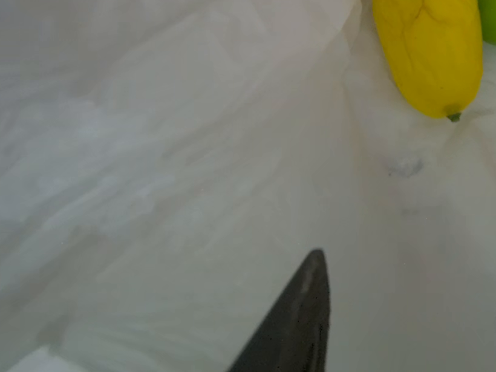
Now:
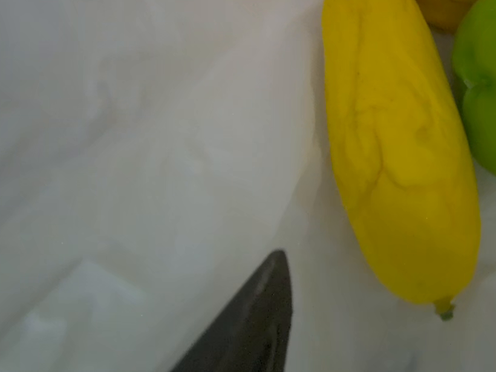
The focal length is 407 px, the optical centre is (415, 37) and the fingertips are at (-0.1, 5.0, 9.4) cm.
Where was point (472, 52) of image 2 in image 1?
out of view
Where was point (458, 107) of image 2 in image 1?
out of view
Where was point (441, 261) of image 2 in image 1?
[458, 74]
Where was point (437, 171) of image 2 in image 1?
[461, 14]
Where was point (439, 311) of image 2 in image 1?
[449, 115]
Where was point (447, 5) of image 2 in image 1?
out of view
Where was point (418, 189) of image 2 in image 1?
[447, 23]
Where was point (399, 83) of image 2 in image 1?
out of view
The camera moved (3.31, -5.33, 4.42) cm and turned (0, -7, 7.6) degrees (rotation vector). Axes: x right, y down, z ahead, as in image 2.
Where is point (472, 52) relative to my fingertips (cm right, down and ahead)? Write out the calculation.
In image 1: out of view, so can't triangulate
Estimated depth: about 14.9 cm
Right of the camera = (x - centre x) * depth / focal length = (472 - 415) * 14.9 / 407 = 2.1 cm
Down from the camera = (y - centre y) * depth / focal length = (52 - 37) * 14.9 / 407 = 0.5 cm
Offset = (right, down, depth) - fingertips = (2.1, 0.5, 14.9) - (-0.1, 5.0, 9.4) = (2.2, -4.5, 5.5) cm
Would closing now pinch that exact spot? no
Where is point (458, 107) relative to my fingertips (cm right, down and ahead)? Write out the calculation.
In image 1: out of view, so can't triangulate
Estimated depth: about 15.4 cm
Right of the camera: about 1.6 cm
Down from the camera: about 2.5 cm
Offset = (right, down, depth) - fingertips = (1.6, 2.5, 15.4) - (-0.1, 5.0, 9.4) = (1.7, -2.5, 6.0) cm
Would closing now pinch that exact spot? no
